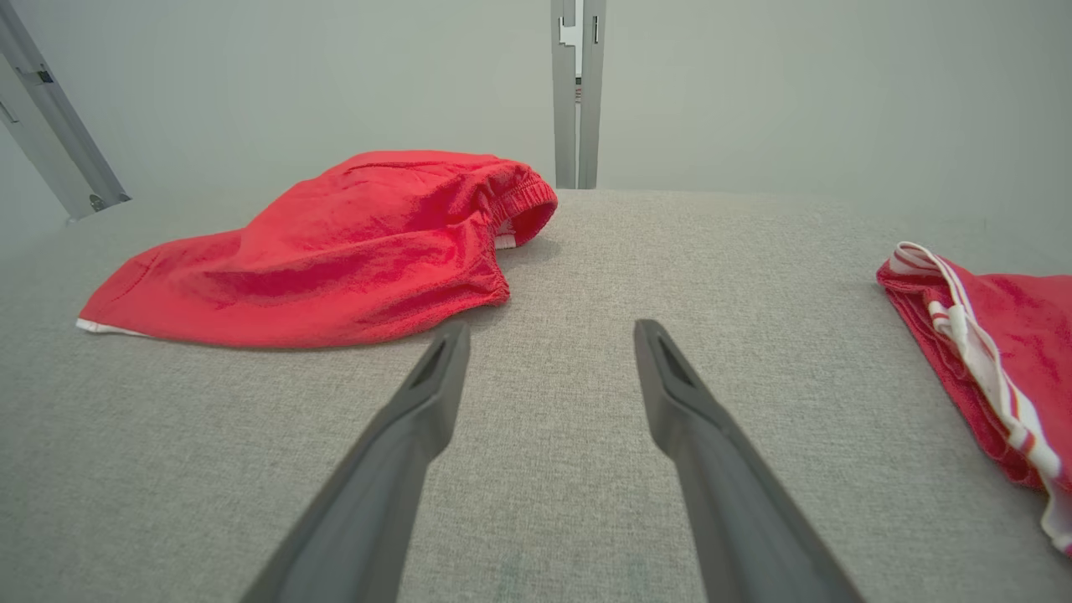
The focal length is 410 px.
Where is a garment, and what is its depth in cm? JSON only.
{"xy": [363, 258], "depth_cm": 25.3}
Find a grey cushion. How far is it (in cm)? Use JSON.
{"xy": [177, 442], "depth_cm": 20.8}
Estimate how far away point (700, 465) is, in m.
0.069
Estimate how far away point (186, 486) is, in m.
0.191
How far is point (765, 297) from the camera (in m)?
0.272
